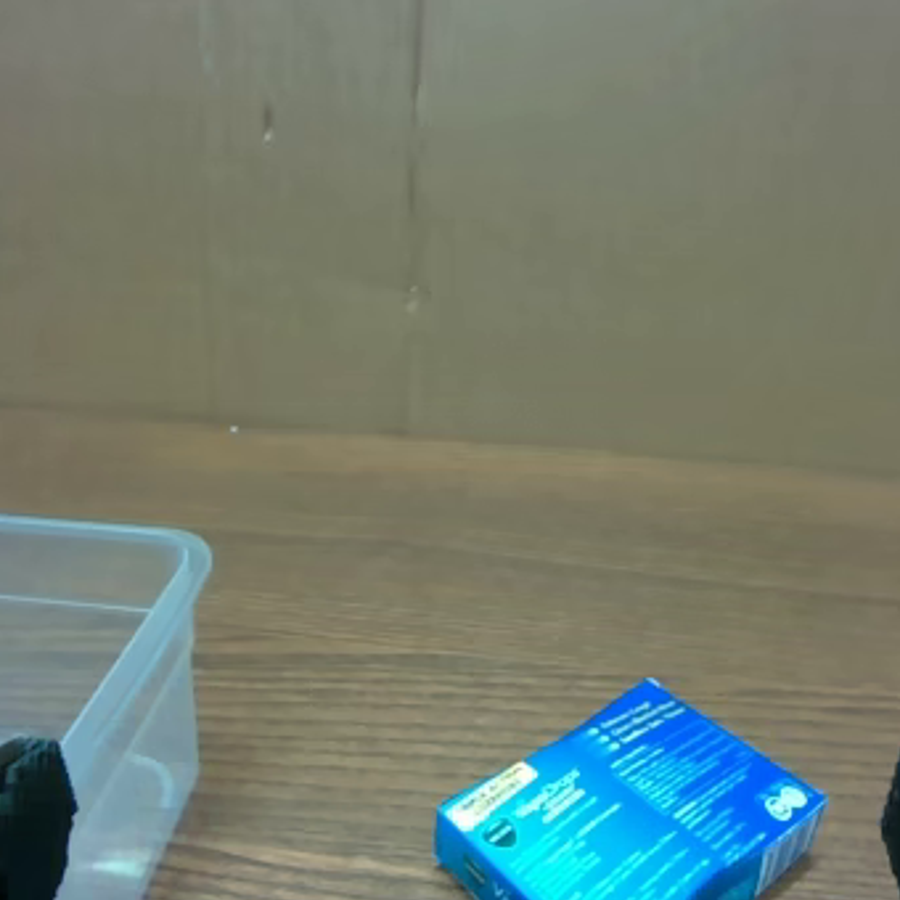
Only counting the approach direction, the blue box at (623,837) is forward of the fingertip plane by 5.2 inches.
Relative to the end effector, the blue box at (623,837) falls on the right.
